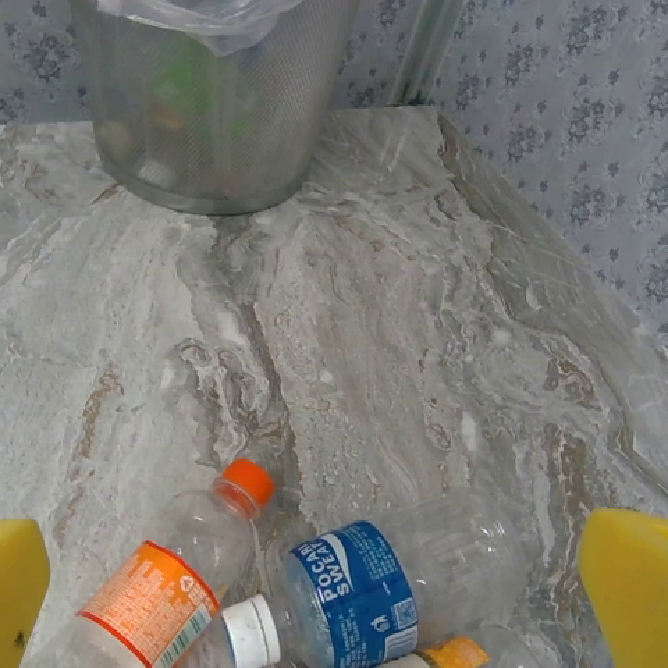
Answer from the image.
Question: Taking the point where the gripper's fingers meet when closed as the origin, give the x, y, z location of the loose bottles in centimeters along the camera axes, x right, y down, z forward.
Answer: (2.9, 8.3, 17.1)

